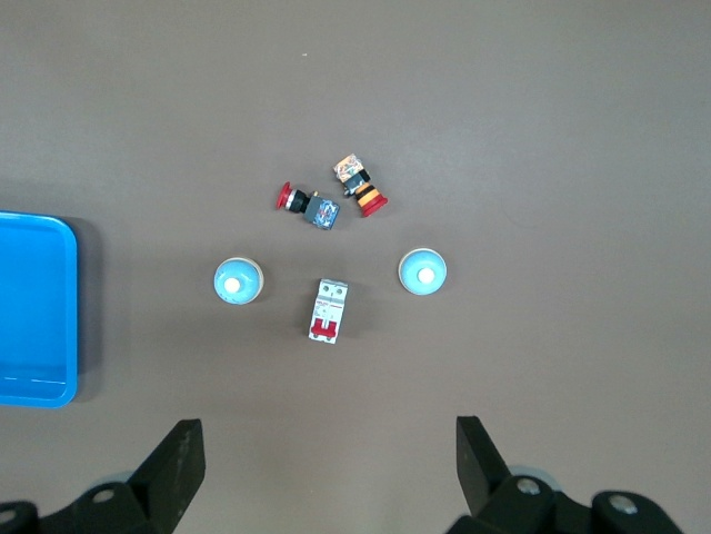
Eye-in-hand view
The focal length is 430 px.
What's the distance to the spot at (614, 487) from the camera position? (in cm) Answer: 64.3 centimetres
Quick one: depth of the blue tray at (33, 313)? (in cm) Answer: 59.3 centimetres
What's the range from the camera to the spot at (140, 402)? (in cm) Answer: 61.9 centimetres
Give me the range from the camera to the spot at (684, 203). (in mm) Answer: 578 millimetres
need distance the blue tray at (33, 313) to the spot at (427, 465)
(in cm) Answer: 60.2 centimetres
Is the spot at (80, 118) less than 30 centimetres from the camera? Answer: no
